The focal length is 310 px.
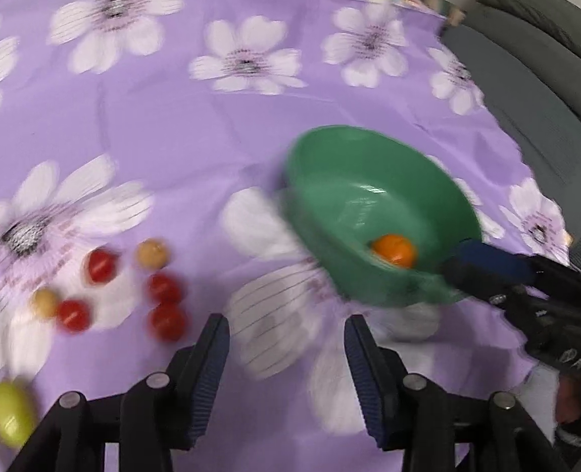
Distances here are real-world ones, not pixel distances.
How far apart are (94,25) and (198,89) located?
0.244 meters

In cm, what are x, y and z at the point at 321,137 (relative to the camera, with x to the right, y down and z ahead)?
(3.2, -10.3, 31.1)

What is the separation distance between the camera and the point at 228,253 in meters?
0.258

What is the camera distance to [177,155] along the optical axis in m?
0.330

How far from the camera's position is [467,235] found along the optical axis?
11.28 inches

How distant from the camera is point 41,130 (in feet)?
0.987

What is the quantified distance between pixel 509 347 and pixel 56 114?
668 mm

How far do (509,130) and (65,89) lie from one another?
3.040 ft

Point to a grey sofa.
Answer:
[558, 81]

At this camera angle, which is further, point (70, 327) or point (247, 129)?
point (247, 129)

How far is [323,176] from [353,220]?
60 mm

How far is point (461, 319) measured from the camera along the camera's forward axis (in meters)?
0.285

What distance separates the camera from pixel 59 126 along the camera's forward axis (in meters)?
0.313

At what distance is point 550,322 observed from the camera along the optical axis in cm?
9.3

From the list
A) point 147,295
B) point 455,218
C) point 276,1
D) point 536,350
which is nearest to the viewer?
point 536,350

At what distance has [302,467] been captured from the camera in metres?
0.162

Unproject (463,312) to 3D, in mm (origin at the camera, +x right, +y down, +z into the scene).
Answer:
(189, 83, 293)

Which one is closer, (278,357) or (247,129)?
(278,357)
